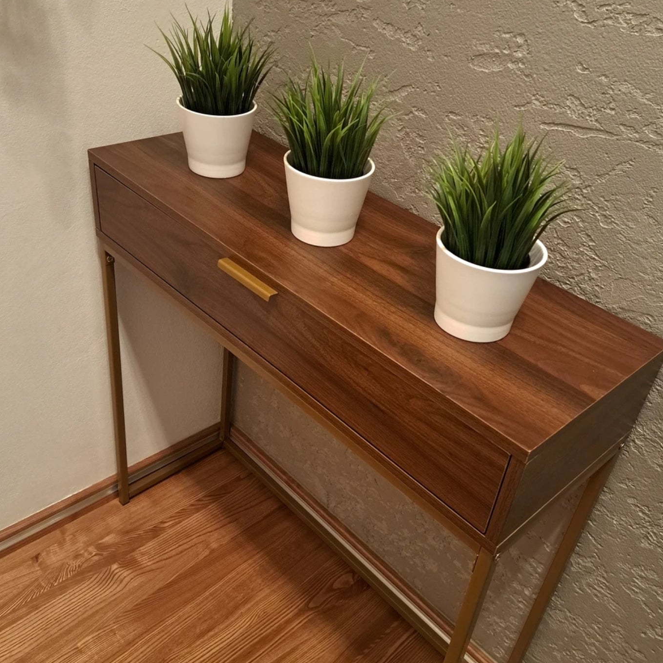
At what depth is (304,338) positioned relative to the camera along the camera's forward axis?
83 cm

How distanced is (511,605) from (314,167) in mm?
831

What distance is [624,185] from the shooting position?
2.72ft

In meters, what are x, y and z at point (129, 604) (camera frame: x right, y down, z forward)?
(-0.41, 0.55, 1.34)

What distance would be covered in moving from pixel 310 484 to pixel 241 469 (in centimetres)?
23

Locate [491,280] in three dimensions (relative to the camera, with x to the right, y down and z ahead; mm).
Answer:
(173, -56, 717)

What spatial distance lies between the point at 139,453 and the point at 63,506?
20cm

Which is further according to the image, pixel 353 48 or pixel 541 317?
pixel 353 48

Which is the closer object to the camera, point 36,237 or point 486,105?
point 486,105

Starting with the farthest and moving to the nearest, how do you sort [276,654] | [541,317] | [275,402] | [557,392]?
[275,402] > [276,654] > [541,317] > [557,392]

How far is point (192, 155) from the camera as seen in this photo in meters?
1.06

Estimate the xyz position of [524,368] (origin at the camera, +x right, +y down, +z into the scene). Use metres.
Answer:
(0.22, 0.04, 0.75)

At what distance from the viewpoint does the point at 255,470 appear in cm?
165

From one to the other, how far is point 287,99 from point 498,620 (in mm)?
969

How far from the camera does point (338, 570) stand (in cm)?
146

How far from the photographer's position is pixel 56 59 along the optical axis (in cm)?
104

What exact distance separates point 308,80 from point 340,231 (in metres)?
0.35

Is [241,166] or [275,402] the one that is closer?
[241,166]

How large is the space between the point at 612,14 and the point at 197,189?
0.61 metres

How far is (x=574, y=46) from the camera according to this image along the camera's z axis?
0.81m

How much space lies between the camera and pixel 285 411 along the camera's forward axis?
151 centimetres

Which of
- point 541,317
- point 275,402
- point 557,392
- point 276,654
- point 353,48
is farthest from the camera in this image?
point 275,402

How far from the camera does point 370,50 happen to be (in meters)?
1.03
